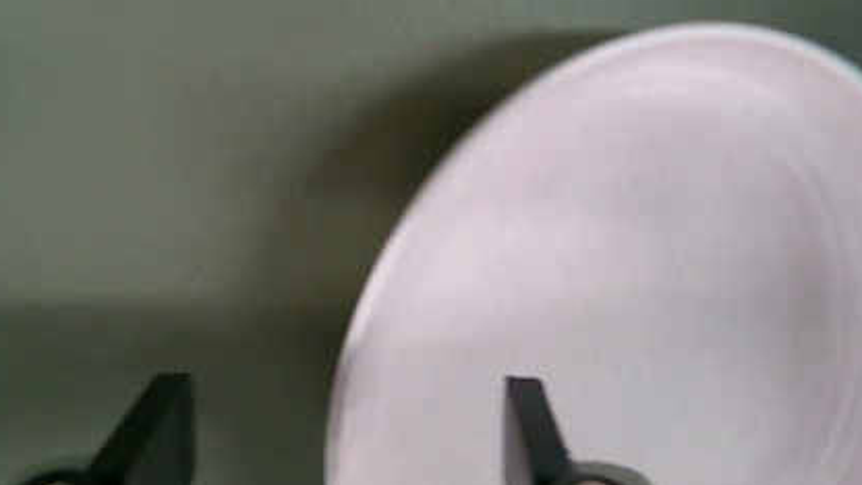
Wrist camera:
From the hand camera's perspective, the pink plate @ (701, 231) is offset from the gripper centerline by 31mm up.
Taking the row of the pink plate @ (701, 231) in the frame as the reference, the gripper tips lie below it.
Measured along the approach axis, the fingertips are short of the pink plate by 70mm.
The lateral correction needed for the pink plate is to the right.
